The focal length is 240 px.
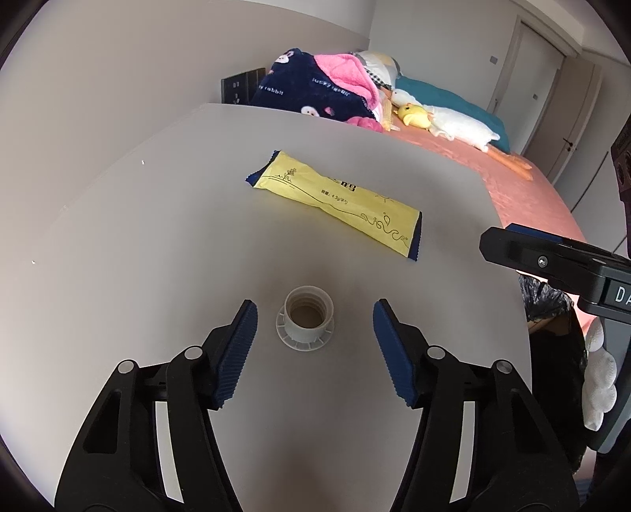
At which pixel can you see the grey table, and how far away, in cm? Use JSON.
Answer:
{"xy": [118, 275], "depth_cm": 13.4}

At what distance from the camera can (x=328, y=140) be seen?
0.931 ft

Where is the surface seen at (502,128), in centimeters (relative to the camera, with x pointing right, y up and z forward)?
(146.5, 97.4, 132.7)

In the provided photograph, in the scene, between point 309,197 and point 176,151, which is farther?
point 176,151

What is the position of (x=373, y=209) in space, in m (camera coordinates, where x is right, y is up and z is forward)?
(0.043, 0.032, 0.180)

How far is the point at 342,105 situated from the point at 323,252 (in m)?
0.401

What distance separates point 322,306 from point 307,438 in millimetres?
72

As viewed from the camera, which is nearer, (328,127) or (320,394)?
(320,394)

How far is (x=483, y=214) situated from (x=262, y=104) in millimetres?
466

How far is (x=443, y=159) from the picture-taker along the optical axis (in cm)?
31.2

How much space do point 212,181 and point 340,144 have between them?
16.0cm

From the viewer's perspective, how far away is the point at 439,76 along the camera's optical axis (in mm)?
1934

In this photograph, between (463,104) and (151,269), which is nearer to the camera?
(151,269)

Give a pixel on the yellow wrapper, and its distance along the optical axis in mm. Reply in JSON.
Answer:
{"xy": [339, 205], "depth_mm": 179}

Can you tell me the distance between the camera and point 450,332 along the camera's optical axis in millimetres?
142

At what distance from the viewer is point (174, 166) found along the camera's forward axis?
219 millimetres

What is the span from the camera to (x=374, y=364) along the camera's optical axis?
125mm

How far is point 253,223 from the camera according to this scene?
0.592ft

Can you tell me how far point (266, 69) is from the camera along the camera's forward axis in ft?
1.595
